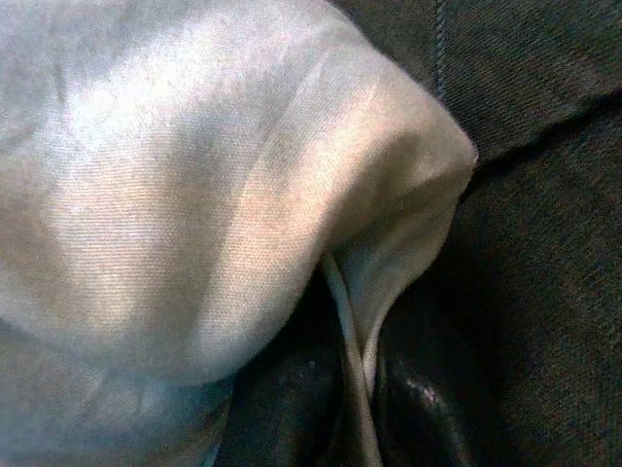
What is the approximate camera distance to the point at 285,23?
69 mm

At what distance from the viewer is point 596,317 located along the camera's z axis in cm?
7.2

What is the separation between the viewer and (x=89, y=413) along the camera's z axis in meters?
0.068

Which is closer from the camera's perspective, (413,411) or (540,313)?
(413,411)

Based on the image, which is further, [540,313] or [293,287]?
[540,313]

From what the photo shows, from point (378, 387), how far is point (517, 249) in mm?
43

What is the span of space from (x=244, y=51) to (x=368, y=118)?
25mm

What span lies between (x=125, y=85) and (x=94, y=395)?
0.173ft

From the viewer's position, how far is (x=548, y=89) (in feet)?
0.245

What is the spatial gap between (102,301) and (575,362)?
0.083 m

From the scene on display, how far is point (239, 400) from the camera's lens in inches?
2.33

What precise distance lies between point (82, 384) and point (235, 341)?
30mm

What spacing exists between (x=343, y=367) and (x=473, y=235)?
1.78 inches

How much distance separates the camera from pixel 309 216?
58 millimetres

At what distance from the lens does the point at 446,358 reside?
61mm

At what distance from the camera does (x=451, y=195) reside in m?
0.072

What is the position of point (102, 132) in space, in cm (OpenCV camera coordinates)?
(-3.3, -1.5, 6.2)

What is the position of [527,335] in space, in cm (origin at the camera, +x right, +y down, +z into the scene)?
(4.4, 2.1, 8.0)

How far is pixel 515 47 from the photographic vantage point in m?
0.079

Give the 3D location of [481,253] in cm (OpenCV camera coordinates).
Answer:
(3.8, 0.5, 8.8)
